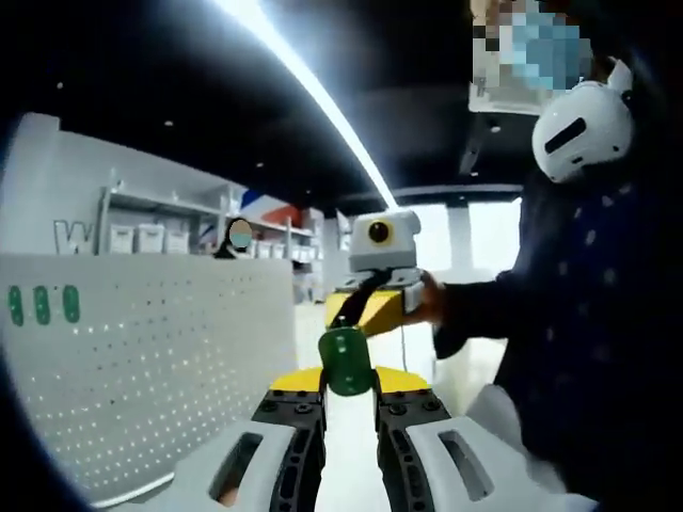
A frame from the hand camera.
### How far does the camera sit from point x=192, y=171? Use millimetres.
2417

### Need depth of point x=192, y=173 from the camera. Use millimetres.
2424

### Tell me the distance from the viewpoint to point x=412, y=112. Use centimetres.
221.2

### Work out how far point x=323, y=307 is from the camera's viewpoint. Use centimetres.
189.6

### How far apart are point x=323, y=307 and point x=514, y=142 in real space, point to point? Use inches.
144.7

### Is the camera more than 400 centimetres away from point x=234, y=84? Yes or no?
No

